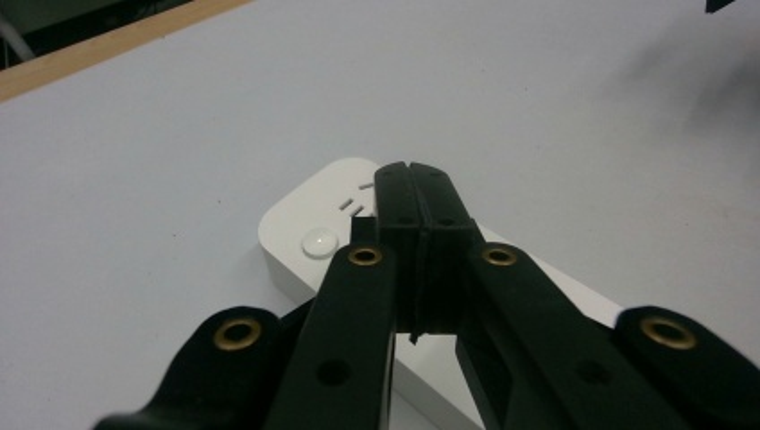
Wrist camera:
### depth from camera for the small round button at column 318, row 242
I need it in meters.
Its depth is about 0.160 meters.

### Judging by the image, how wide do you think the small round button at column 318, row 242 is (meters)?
Somewhere near 0.015 meters.

